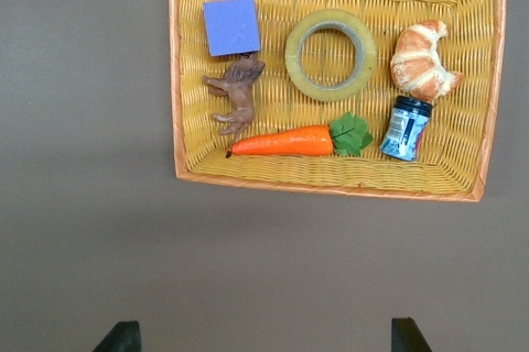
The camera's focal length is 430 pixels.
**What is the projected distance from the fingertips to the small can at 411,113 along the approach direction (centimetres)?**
38.5 centimetres

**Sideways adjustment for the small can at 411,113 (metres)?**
right: 0.161 metres

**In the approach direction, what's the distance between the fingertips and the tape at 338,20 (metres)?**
0.373 metres

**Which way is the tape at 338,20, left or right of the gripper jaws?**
right

